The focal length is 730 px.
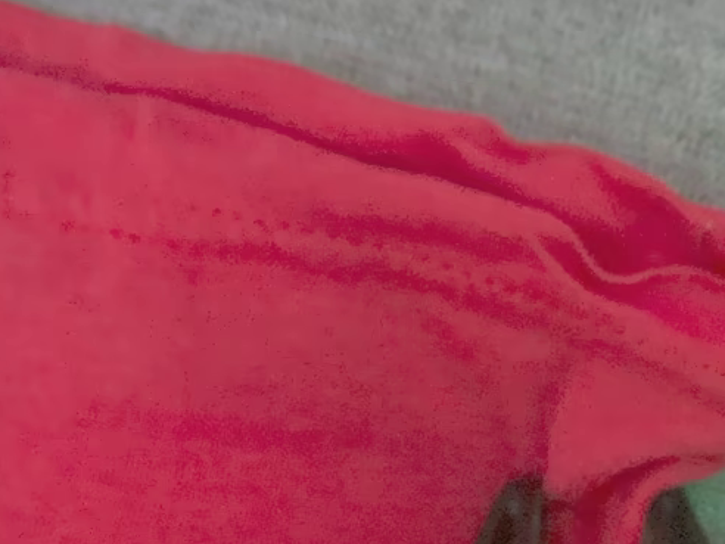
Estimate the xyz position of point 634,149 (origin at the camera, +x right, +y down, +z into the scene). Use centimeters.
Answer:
(3.4, -1.6, 9.1)

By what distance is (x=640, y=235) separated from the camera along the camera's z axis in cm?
8.7

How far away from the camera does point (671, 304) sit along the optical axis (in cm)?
8.1

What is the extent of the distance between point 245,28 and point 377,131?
0.03 metres

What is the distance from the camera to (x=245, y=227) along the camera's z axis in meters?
0.10

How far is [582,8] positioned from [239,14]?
0.158 ft

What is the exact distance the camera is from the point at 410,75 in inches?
4.10

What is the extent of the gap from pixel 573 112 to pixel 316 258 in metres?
0.04

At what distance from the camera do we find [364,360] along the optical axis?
0.306ft

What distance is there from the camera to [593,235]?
8.9cm

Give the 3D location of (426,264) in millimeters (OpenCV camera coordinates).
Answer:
(8, -1, 94)

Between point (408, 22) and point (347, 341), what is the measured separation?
4.4 cm

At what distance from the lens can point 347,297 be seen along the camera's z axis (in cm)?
9.8

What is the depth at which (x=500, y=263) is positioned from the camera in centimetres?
9.0

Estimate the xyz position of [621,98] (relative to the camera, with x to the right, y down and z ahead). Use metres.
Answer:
(0.033, -0.023, 0.093)

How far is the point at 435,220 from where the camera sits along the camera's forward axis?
3.63 inches
